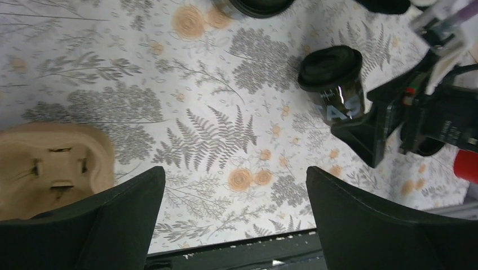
To grasp the black round plastic sip lid located at 331,67, the jaws have to slide right.
The approach-axis offset between the TCP and the black round plastic sip lid located at 331,67 is 0.195 meters.
